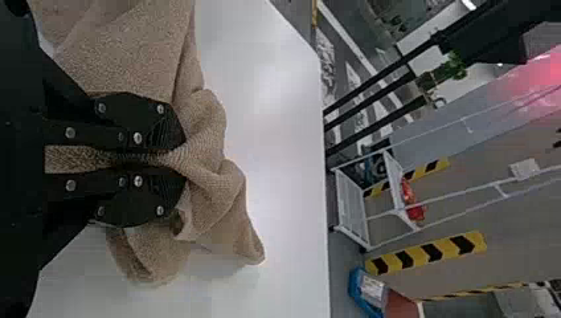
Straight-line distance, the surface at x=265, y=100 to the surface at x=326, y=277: 32 centimeters.
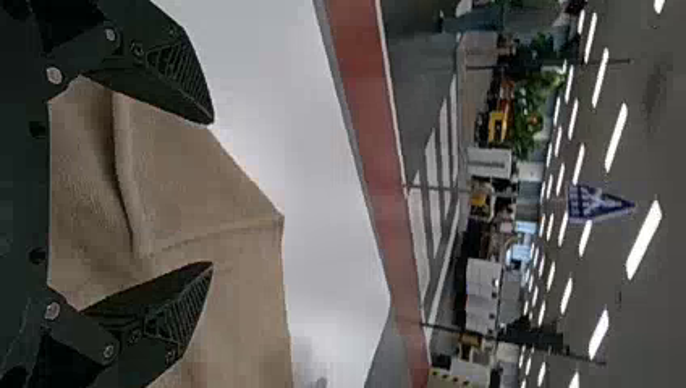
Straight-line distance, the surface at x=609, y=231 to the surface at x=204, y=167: 701 centimeters.
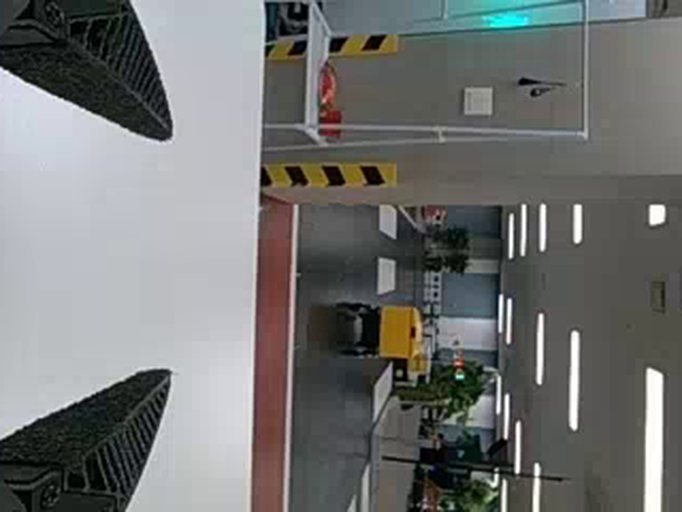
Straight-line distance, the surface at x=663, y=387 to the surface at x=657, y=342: 35 centimeters.
